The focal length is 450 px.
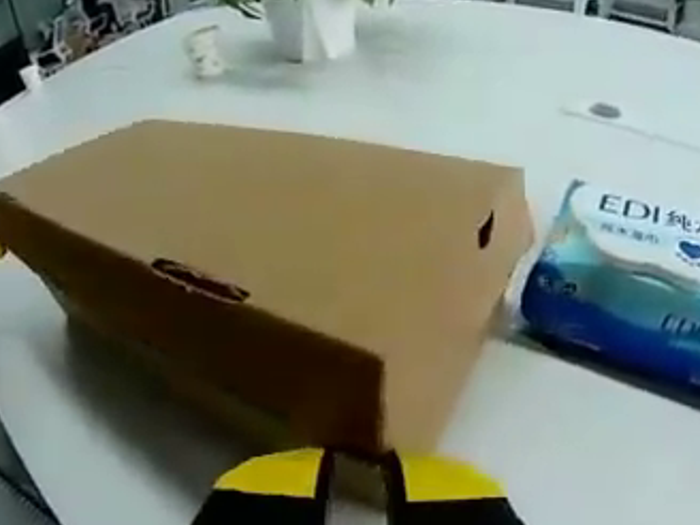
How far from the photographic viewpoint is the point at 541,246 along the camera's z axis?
29.5 cm

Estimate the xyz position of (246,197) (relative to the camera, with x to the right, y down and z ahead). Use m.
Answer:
(-0.039, -0.024, 0.163)

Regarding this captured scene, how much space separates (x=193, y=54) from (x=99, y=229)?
25.28 inches

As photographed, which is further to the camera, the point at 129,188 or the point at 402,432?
the point at 129,188

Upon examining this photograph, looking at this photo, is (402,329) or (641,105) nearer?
(402,329)

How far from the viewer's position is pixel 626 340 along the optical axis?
0.656 feet

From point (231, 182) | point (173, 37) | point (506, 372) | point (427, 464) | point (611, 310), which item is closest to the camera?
point (427, 464)

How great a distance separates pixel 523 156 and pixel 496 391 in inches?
9.74

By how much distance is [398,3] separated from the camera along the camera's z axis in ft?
3.311

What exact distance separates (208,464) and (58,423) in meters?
0.115

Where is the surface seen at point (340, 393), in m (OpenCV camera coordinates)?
(-0.002, 0.032, 0.105)

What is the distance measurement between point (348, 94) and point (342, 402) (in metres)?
0.498

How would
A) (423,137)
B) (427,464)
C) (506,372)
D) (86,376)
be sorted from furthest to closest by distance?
(423,137), (86,376), (506,372), (427,464)

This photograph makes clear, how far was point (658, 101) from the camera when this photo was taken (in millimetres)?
452

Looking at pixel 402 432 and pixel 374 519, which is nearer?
pixel 402 432

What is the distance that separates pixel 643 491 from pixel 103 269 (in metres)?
0.251

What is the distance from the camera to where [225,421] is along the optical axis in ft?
0.735

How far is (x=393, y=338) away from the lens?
10.0 centimetres

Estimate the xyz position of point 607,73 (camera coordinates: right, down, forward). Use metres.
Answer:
(0.373, -0.270, 0.532)

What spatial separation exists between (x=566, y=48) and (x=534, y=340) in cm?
61.3

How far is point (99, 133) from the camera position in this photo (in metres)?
0.596

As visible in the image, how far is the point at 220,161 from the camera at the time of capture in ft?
0.658

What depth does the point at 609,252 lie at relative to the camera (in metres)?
0.193
